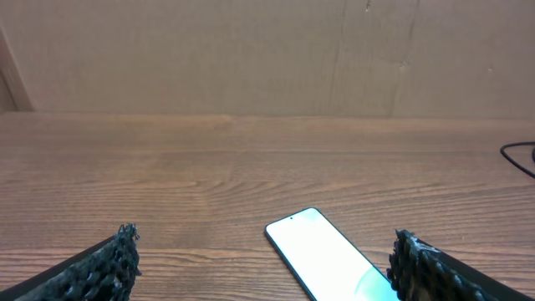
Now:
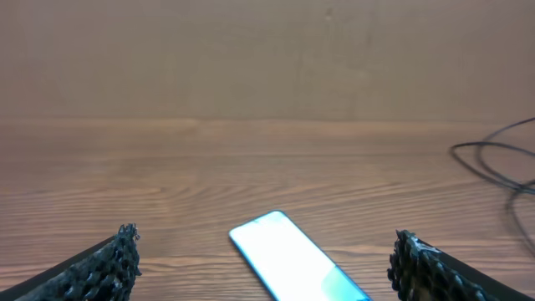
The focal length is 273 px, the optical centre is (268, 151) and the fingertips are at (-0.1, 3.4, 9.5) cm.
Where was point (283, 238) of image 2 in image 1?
[319, 236]
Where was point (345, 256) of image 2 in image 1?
[383, 257]
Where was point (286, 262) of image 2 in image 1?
[321, 260]
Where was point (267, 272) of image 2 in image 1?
[303, 270]
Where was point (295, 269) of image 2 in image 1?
[331, 267]
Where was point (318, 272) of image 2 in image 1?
[353, 273]
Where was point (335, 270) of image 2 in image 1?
[372, 271]
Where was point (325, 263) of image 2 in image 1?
[361, 264]
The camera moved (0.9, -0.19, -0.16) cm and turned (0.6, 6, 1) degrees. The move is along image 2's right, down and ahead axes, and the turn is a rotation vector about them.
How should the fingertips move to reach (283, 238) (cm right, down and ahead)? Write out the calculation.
In image 1: (319, 236)
Lens distortion: small
Corrected for the turn = (319, 236) rotated by (-0.6, -6, -1) degrees = (291, 237)
Parallax in x = 291 - 283 = 8 px, too small to triangulate
Depth ≈ 31.3 cm
Right of the camera = (x - centre x) · depth / focal length = (283 - 268) · 31.3 / 273 = 1.7 cm
Down from the camera = (y - centre y) · depth / focal length = (238 - 151) · 31.3 / 273 = 10.0 cm
From the fingertips = (right, down, depth) - fingertips = (1.7, 10.0, 31.3) - (-0.1, 3.4, 9.5) = (1.8, 6.6, 21.8) cm
Between the fingers? no
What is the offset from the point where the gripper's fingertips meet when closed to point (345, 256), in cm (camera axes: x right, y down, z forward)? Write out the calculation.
In image 1: (383, 257)
Lens distortion: small
Corrected for the turn = (383, 257) rotated by (-0.6, -6, -1) degrees = (353, 255)
Parallax in x = 353 - 345 = 8 px, too small to triangulate
Depth ≈ 30.5 cm
Right of the camera ≈ 8.7 cm
Down from the camera ≈ 11.9 cm
From the fingertips = (right, down, depth) - fingertips = (8.7, 11.9, 30.5) - (-0.1, 3.4, 9.5) = (8.8, 8.5, 21.0) cm
Between the fingers? no
